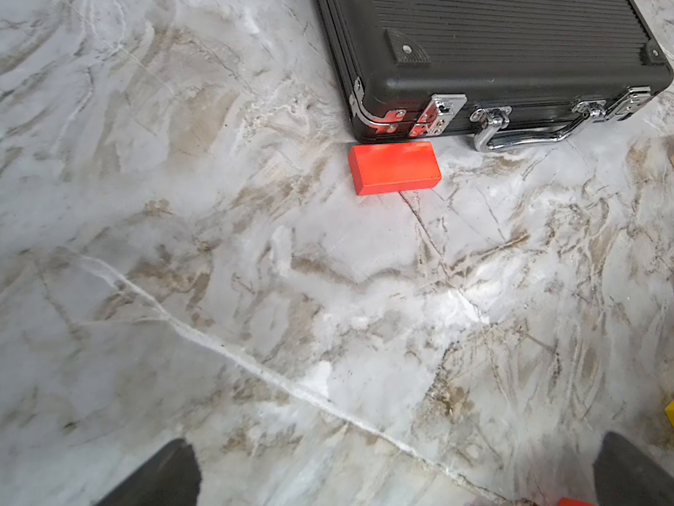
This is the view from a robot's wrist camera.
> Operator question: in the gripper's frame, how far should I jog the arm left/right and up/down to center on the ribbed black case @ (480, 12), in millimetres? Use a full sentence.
The in-plane displacement from the gripper axis to the ribbed black case @ (480, 12) amounts to 60 mm right and 89 mm up.
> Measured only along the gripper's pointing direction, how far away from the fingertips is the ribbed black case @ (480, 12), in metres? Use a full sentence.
Along the tool axis, the ribbed black case @ (480, 12) sits beyond the tool tip by 0.260 m.
